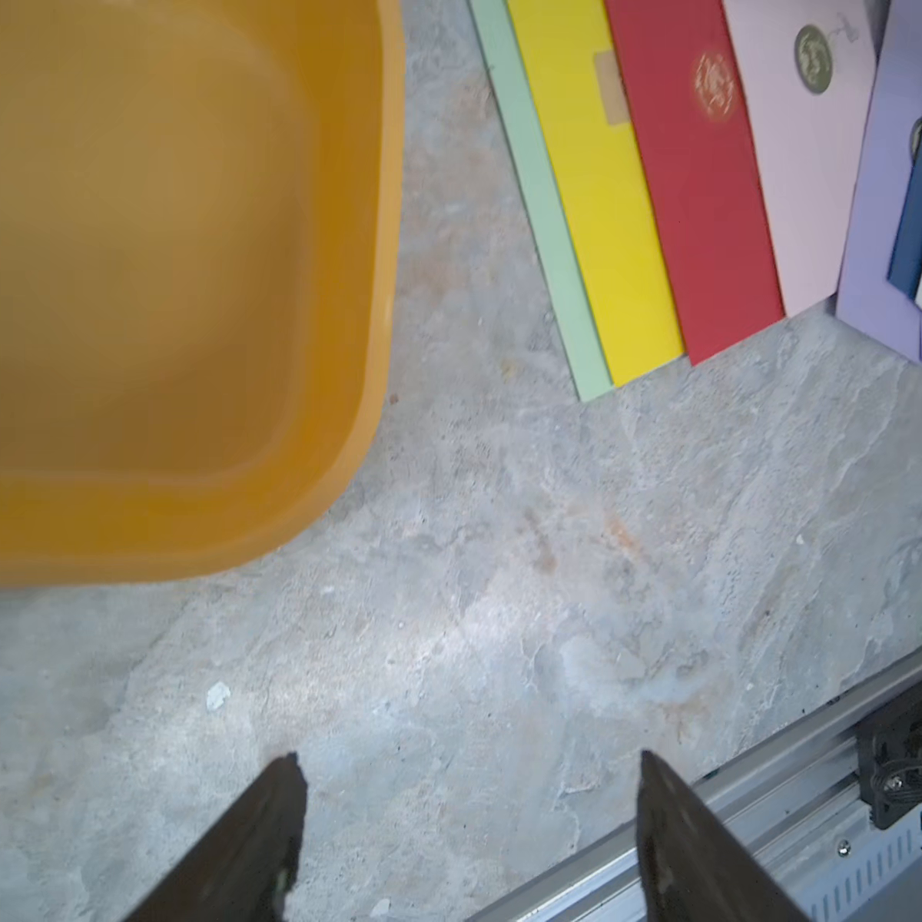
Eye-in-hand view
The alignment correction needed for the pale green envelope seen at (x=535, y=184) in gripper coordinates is 0.025 m to the right and 0.094 m up.
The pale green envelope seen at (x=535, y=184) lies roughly 0.202 m from the fingertips.
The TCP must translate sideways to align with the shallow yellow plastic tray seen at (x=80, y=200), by 0.116 m to the left.
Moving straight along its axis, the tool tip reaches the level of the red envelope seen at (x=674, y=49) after 0.226 m.
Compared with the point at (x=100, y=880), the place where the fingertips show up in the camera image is higher.
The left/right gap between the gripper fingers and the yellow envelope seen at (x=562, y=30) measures 0.036 m to the right.
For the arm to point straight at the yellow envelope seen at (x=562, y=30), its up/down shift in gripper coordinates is 0.146 m up.
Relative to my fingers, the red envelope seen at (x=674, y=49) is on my right.
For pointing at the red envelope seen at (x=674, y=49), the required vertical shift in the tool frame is up.
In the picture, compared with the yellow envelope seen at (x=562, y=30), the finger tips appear lower.
